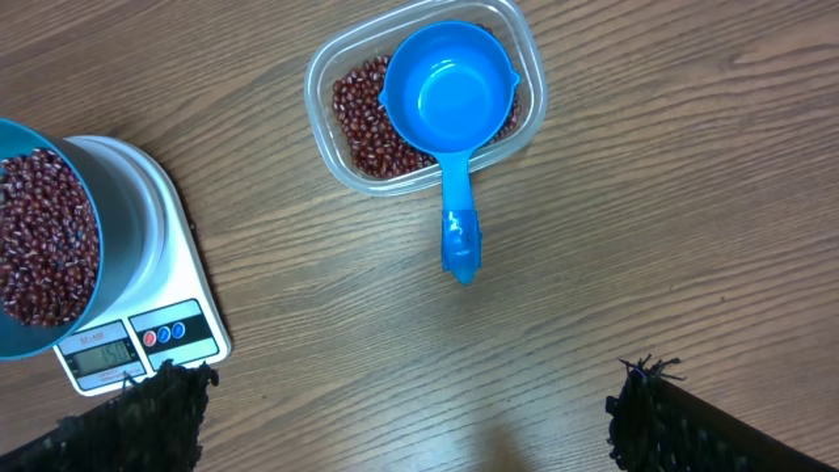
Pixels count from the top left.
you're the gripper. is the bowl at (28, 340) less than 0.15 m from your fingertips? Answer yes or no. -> No.
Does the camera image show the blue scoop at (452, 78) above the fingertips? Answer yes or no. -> Yes.
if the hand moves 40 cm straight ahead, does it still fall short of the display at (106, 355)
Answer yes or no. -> No.
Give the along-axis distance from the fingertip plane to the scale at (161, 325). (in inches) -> Approximately 9.1 in.
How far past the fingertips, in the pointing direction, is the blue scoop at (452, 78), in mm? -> Approximately 270 mm.
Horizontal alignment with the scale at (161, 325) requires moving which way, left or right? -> Left.
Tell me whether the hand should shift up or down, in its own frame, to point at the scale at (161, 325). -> Down.
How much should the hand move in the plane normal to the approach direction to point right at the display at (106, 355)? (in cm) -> Left: 28.1 cm, down: 18.7 cm.
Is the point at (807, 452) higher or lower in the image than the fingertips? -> Lower.
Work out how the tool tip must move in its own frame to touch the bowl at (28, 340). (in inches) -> Left: 11.3 in, down: 5.1 in, forward: 6.9 in.
